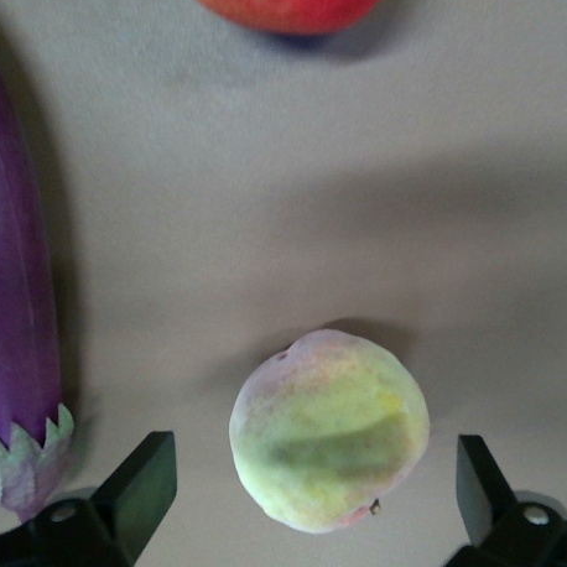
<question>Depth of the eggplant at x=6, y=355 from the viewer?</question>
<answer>about 19.2 centimetres</answer>
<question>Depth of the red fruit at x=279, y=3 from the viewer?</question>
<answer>about 13.3 centimetres</answer>
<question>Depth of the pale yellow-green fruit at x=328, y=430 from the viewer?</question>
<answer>about 16.5 centimetres</answer>
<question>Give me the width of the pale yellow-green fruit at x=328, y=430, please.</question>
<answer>about 7.3 centimetres</answer>
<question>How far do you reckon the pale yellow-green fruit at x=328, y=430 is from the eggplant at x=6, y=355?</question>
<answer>about 13.6 centimetres</answer>
